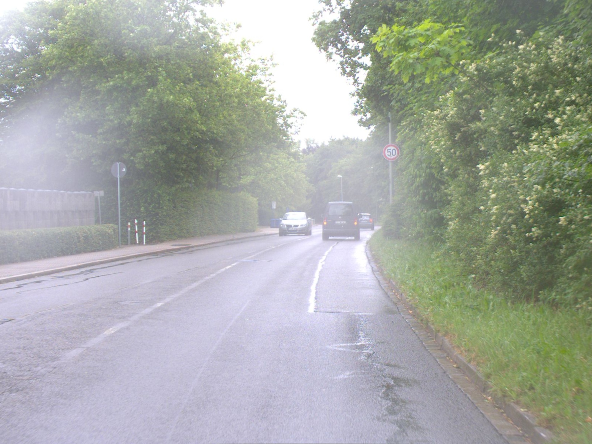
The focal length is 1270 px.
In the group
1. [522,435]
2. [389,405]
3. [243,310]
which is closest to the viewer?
[522,435]

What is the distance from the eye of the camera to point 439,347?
524 inches

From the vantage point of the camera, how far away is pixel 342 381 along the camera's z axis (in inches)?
428

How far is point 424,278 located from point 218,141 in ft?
141

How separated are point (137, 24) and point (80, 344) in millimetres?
42645

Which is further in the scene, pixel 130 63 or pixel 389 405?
pixel 130 63

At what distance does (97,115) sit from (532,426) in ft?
154

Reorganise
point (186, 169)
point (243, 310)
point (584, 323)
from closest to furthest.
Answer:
point (584, 323)
point (243, 310)
point (186, 169)

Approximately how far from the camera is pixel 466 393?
33.0 feet

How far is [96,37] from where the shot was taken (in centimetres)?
5757

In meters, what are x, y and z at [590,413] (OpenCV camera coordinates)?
(1.85, 1.20, 7.97)

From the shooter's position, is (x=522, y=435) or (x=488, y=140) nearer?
(x=522, y=435)

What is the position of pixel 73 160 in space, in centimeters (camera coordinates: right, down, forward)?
(-1023, -283, 5813)

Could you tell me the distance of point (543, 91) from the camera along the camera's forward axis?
16.4m

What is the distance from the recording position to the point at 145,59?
5625 centimetres

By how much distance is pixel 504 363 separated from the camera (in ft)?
33.6

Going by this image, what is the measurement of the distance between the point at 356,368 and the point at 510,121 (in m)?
5.11

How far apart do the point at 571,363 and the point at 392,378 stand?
2.07 m

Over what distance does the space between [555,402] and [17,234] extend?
1039 inches

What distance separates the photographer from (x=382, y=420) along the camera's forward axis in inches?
348

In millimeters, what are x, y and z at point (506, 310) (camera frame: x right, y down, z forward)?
(2269, 946, 13654)

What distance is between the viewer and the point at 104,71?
56719 mm

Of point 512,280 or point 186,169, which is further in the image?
point 186,169
